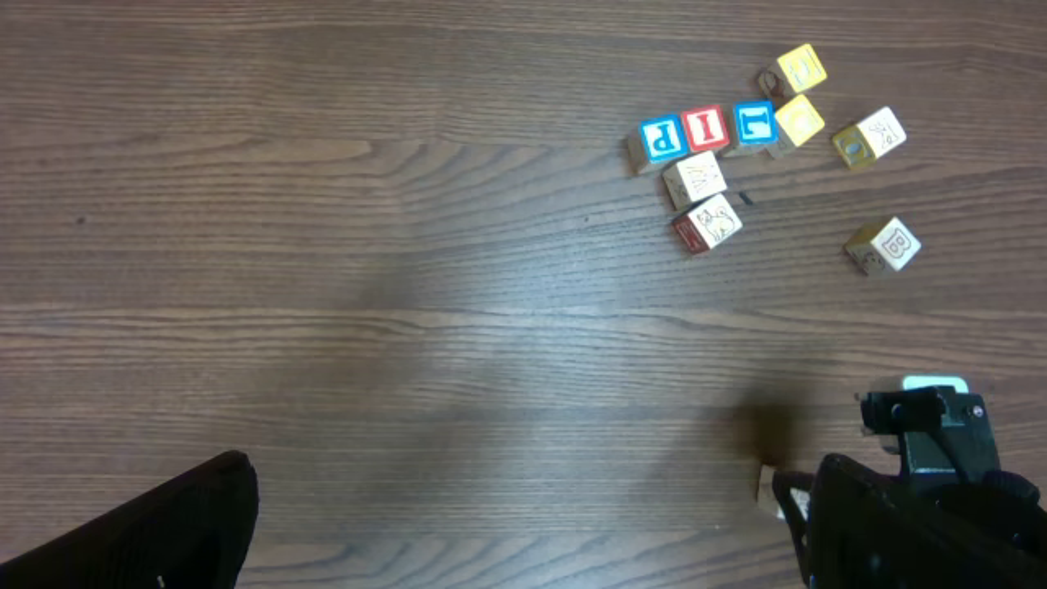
Q: To drag the yellow cube at column 794, row 74 across to the pale wooden block at column 710, row 221, does it go up or down in the image?
A: Down.
Q: Please say which way the yellow cube at column 794, row 74 must be moved horizontally for it to be centred in this photo.
A: Left.
Q: Would the pale wooden block at column 710, row 221 have to shift to the right or to the left to be centred horizontally in the shot?
A: Left.
Q: Does the pale wooden block at column 710, row 221 span more than 2 centimeters in width? Write 1 for yes and 0 for no.
A: 1
